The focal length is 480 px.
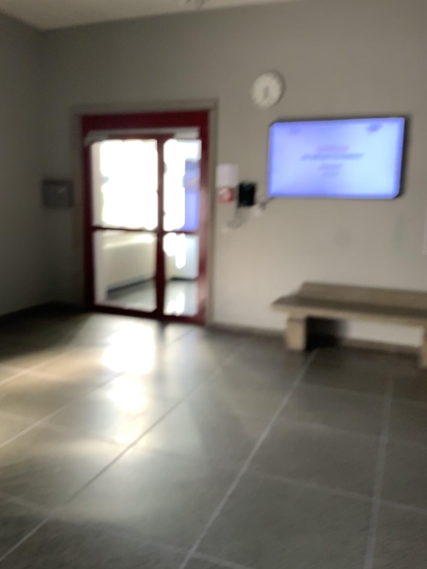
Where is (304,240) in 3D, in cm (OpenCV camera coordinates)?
(93, -44, 498)

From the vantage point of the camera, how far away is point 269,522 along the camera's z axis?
2.16m

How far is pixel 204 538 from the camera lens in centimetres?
206

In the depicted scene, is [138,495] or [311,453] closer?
[138,495]

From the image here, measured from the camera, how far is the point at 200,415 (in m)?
3.22

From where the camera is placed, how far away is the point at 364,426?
308 cm

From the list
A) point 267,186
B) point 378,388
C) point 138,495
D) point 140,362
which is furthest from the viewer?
point 267,186

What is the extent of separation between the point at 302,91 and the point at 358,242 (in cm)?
159

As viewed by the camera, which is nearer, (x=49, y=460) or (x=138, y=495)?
(x=138, y=495)

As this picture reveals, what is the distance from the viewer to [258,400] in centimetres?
349

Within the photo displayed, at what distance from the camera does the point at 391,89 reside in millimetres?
4449

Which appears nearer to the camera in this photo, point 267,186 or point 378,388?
point 378,388

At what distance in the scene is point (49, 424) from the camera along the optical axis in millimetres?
3051

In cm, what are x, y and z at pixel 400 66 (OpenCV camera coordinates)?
(169, -197, 439)

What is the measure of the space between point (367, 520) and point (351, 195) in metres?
3.20

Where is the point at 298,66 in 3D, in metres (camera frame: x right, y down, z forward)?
(0.82, -2.13, 4.76)

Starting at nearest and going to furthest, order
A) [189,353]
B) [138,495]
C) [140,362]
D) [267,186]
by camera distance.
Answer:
[138,495] < [140,362] < [189,353] < [267,186]

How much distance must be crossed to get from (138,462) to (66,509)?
48cm

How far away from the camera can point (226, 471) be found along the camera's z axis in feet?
8.37

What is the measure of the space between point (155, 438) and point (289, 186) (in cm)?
297

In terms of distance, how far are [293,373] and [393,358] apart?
1.18m

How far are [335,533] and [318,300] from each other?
294cm

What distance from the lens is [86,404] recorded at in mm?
3346
